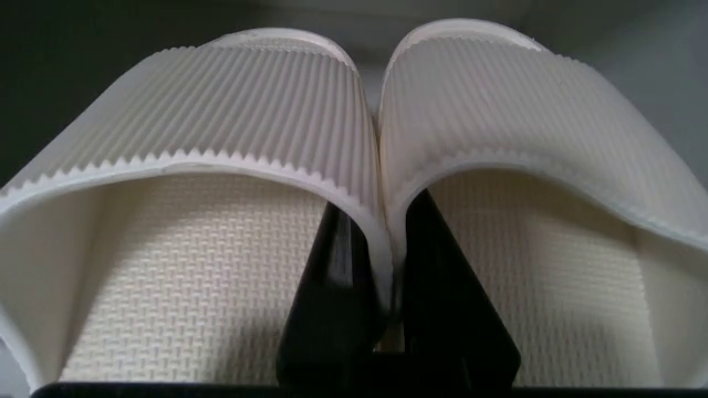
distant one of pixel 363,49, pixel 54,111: pixel 363,49
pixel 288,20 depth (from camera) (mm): 311
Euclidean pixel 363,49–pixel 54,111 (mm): 218
